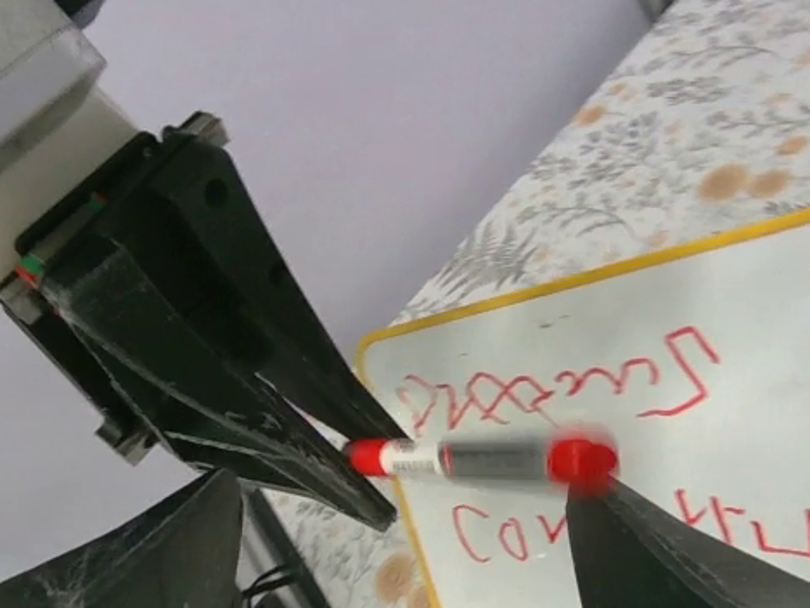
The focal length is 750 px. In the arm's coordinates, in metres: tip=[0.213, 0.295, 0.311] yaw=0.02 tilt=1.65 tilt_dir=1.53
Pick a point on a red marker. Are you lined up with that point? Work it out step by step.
Red marker: pixel (433, 461)
Going straight down, the gripper lands: below the picture
Error right in the picture: about -0.012 m
Error up in the picture: about 0.029 m
Picture right, in the arm's axes = (cos(yaw), sin(yaw)) = (cos(0.02), sin(0.02)) = (1.000, 0.020)
Picture up, in the arm's axes = (-sin(yaw), cos(yaw)) = (-0.020, 1.000)
Move = error right * picture right + error up * picture up = -0.012 * (1.000, 0.020) + 0.029 * (-0.020, 1.000) = (-0.013, 0.029) m
New position = tip + move = (0.213, 0.295) + (-0.013, 0.029) = (0.200, 0.324) m
Distance to move = sqrt((-0.013)^2 + 0.029^2) = 0.032 m
Lined up (within 0.02 m)? 0.032 >= 0.02, so no
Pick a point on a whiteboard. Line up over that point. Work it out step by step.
Whiteboard: pixel (779, 354)
Going straight down, the gripper lands: below the picture
Error right in the picture: about 0.066 m
Error up in the picture: about 0.131 m
Picture right, in the arm's axes = (cos(yaw), sin(yaw)) = (cos(0.02), sin(0.02)) = (1.000, 0.020)
Picture up, in the arm's axes = (-sin(yaw), cos(yaw)) = (-0.020, 1.000)
Move = error right * picture right + error up * picture up = 0.066 * (1.000, 0.020) + 0.131 * (-0.020, 1.000) = (0.063, 0.132) m
New position = tip + move = (0.213, 0.295) + (0.063, 0.132) = (0.276, 0.427) m
Distance to move = sqrt(0.063^2 + 0.132^2) = 0.146 m
Lined up before moving (within 0.02 m)? 0.146 >= 0.02, so no
